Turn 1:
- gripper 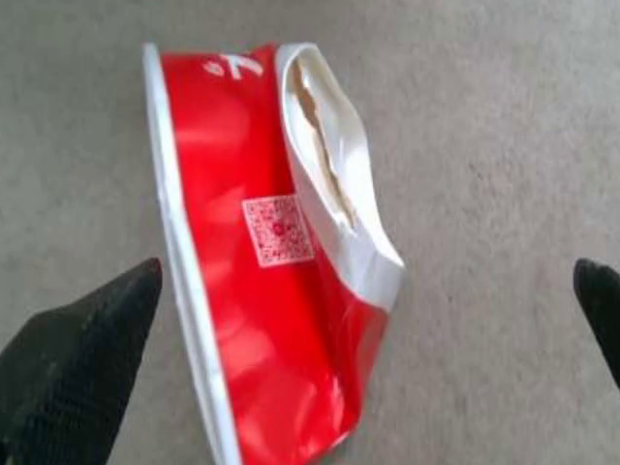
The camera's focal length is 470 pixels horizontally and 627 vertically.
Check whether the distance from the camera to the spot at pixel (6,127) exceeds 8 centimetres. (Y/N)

Y

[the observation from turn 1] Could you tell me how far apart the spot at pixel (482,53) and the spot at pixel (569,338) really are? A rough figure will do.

14 centimetres

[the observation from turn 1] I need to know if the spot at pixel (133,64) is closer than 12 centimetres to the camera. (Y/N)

N

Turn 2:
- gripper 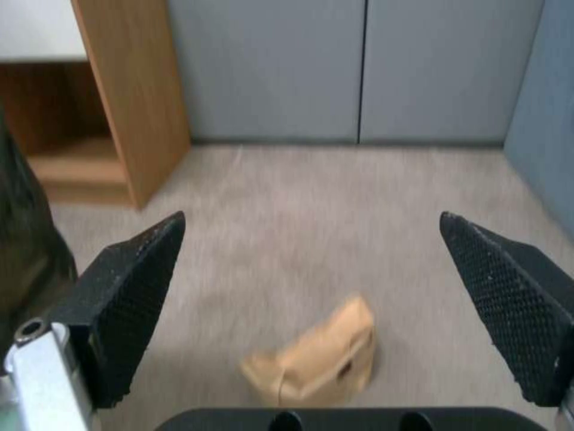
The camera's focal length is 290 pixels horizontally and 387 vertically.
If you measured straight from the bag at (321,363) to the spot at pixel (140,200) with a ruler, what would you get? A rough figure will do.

56 centimetres

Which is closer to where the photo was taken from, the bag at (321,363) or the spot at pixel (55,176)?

the bag at (321,363)

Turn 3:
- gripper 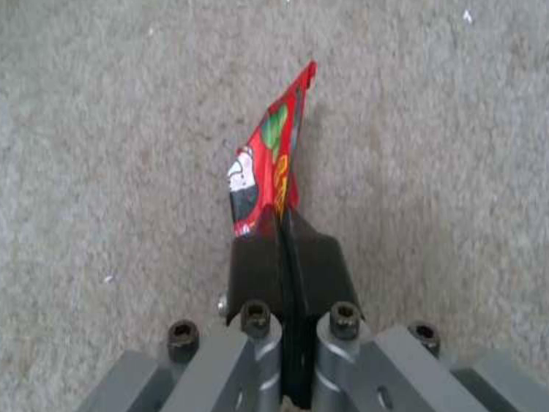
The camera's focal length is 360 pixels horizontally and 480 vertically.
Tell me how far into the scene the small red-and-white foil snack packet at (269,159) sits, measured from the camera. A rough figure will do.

14 centimetres

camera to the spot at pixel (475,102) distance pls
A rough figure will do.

16 centimetres

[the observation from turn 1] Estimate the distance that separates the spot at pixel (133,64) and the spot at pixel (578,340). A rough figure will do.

25 centimetres

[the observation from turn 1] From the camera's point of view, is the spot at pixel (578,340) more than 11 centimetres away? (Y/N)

Y

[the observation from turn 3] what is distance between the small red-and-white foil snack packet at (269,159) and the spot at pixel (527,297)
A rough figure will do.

11 centimetres

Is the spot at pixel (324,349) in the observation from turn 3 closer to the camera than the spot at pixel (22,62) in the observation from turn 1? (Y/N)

Y

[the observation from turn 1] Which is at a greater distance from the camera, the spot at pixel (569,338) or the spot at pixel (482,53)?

the spot at pixel (482,53)

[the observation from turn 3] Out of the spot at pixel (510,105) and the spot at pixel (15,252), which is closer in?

the spot at pixel (15,252)

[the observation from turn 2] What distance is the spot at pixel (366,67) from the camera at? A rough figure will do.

81 centimetres

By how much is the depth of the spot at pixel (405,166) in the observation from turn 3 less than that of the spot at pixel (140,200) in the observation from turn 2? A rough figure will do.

56 centimetres

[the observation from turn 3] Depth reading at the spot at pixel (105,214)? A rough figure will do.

14 centimetres

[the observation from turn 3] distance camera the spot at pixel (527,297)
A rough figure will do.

14 centimetres

